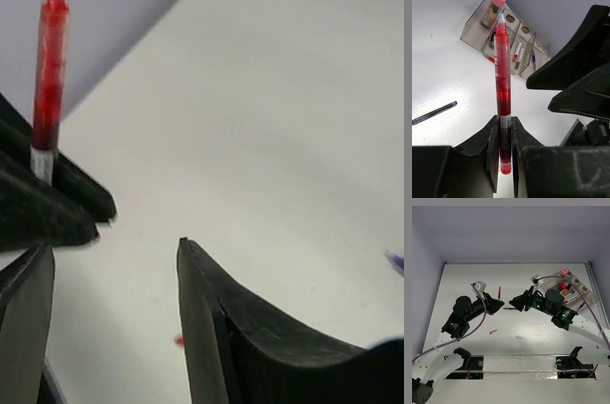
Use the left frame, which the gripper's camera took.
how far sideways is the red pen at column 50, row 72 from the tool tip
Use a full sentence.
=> The TCP must translate sideways to align with the red pen at column 50, row 72, by 2.1 cm to the left.
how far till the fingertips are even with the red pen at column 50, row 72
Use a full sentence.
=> In the pointing direction, the distance still to close between the jaws and the red pen at column 50, row 72 is 5.0 cm.
